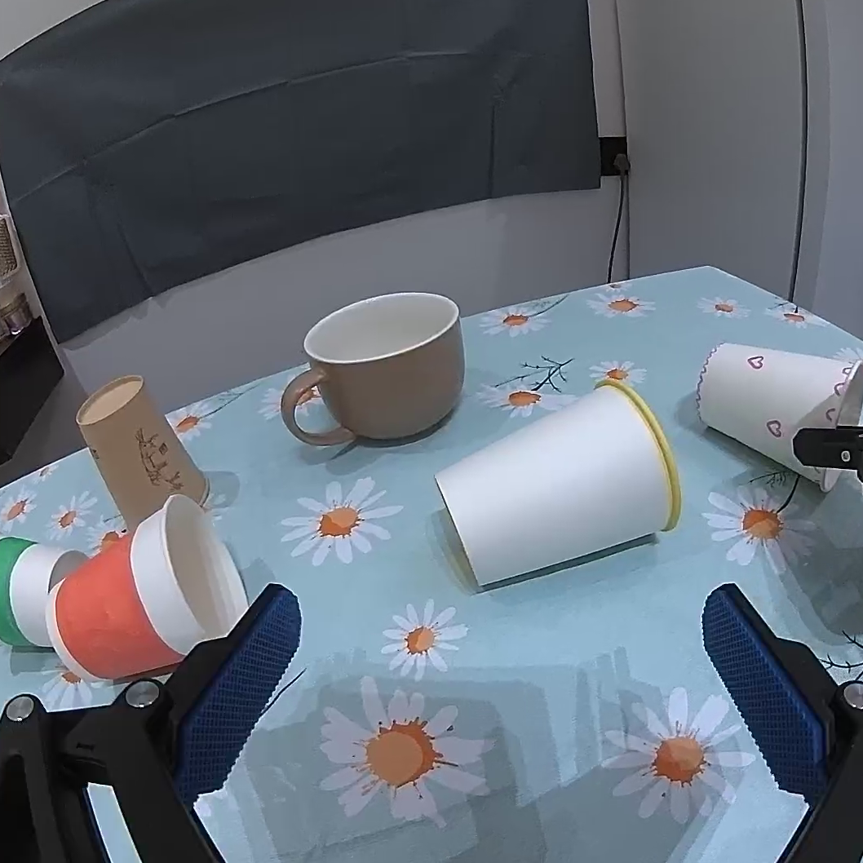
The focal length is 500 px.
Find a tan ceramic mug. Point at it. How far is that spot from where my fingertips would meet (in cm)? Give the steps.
Where the fingertips would meet: at (497, 579), depth ≈ 13.1 cm
Tan ceramic mug: at (384, 366), depth ≈ 26.6 cm
Ahead = object depth - fingertip depth = 26.6 - 13.1 = 13.5 cm
Right of the fingertips ≈ -6.2 cm
Down from the fingertips ≈ -7.9 cm
Straight-line distance = √(ahead² + right² + down²) = √(13.5² + (-6.2)² + (-7.9)²) = 16.8 cm
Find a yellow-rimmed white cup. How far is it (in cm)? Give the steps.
Pixel: (557, 478)
Opposite edges: (449, 518), (670, 447)
Span in pixels = √((670 - 449)² + (518 - 447)²) = 232 px
Real span ≈ 9.3 cm
Distance from the camera = focal length × real span / span in pixels = 500 × 9.3 / 232 = 20.0 cm
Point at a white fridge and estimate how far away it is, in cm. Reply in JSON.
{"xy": [769, 139], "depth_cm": 59.8}
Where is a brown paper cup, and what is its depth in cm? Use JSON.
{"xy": [138, 447], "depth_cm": 23.5}
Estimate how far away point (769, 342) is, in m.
0.39
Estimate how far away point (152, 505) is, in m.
0.25
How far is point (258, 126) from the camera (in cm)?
64.7
